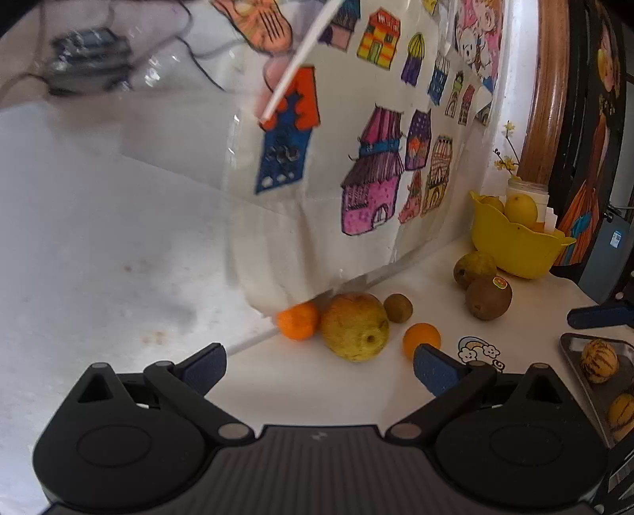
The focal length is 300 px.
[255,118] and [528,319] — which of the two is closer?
[255,118]

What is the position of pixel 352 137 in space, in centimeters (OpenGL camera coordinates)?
(2.3, 9.8, -19.3)

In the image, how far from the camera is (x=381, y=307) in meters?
0.21

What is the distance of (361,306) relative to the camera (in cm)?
20.3

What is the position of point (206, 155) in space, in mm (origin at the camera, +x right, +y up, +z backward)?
(-57, 60, -132)

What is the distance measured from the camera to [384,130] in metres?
0.21

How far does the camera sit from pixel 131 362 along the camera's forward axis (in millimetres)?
147

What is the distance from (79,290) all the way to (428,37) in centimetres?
31.9

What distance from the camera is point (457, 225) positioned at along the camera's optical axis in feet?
1.60

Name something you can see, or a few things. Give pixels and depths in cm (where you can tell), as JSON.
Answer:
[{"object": "metal tray", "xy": [571, 349]}, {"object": "yellow bowl", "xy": [515, 250], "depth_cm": 38.7}, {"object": "big pear", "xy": [355, 327], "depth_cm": 19.6}, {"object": "orange", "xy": [421, 339]}, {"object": "small kiwi", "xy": [398, 307], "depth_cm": 26.8}, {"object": "tangerine", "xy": [297, 321], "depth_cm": 21.8}]

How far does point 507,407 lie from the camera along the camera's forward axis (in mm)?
60

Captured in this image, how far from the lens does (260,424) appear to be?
0.524 ft

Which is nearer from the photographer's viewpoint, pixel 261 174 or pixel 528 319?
pixel 261 174

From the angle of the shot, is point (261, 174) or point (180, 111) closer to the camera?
point (180, 111)

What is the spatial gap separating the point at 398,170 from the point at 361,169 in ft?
0.18

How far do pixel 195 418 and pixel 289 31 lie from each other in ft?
0.59

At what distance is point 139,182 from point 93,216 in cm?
2.7

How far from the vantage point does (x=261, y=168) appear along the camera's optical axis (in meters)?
0.16
